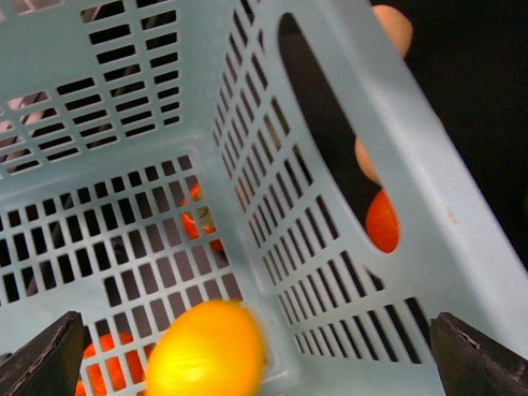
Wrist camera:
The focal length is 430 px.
For the fingers to line up with the basket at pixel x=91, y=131, the hand should shift 3.9 inches left.
To bring the fingertips to the lemon, the gripper must move 0.6 inches left, 4.4 inches down and 3.5 inches forward.
The distance from the camera to the basket is 12.0 inches.
